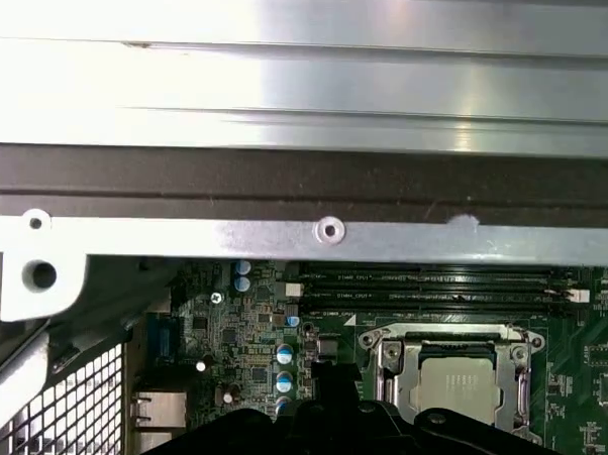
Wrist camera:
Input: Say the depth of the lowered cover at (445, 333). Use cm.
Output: That's 21.5 centimetres.
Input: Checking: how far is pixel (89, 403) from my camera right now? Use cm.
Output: That's 15.2 centimetres.
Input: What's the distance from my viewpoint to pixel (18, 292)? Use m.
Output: Its depth is about 0.070 metres.
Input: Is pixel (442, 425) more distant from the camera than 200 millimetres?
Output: no
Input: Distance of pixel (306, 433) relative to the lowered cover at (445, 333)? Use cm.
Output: ~14.3 centimetres
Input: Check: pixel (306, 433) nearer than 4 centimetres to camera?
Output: no
